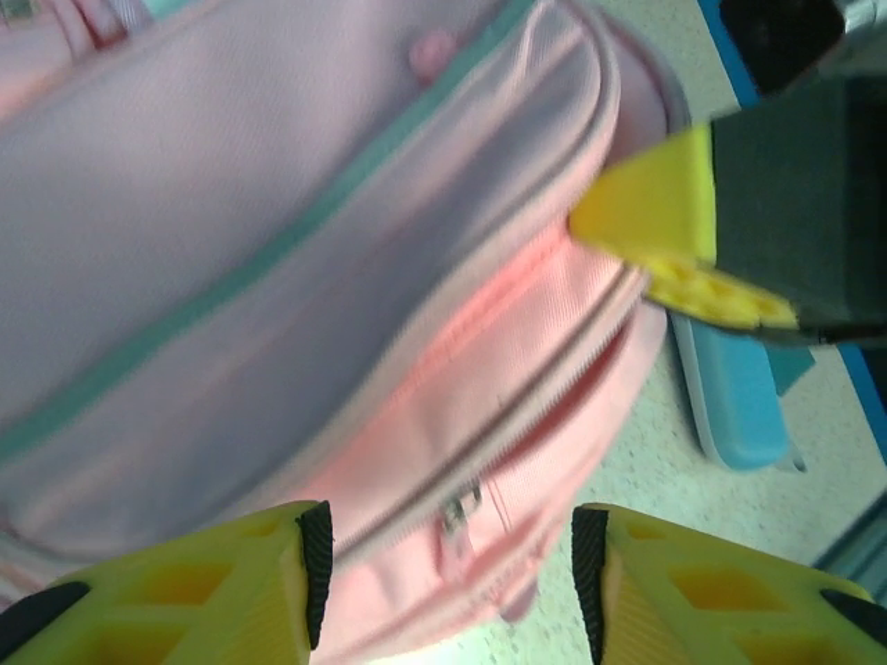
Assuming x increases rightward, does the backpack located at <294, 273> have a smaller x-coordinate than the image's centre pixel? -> Yes.
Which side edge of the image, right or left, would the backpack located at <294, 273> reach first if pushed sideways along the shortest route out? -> Left.
